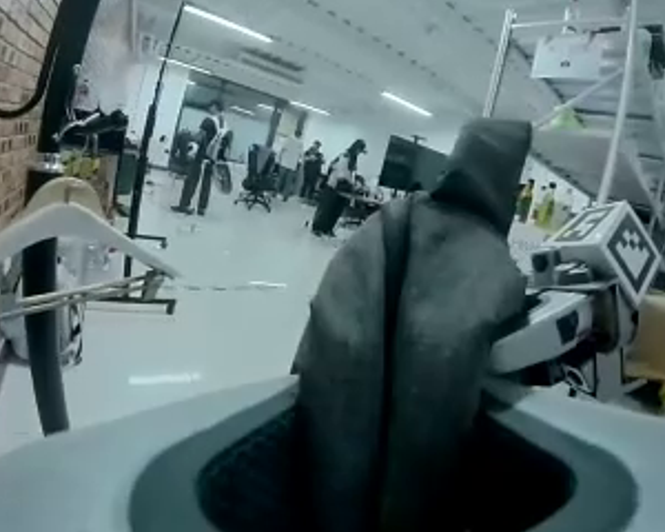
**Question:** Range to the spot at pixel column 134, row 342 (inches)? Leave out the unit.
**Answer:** 64.9

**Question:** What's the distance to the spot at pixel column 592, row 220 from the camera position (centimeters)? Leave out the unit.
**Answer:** 23.9

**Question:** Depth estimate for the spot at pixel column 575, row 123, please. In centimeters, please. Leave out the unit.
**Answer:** 106.6

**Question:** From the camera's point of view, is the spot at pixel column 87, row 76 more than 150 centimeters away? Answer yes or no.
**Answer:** yes

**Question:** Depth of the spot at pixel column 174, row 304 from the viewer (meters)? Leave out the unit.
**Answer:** 1.991

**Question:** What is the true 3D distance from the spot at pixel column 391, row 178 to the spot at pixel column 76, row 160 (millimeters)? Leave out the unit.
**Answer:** 3373

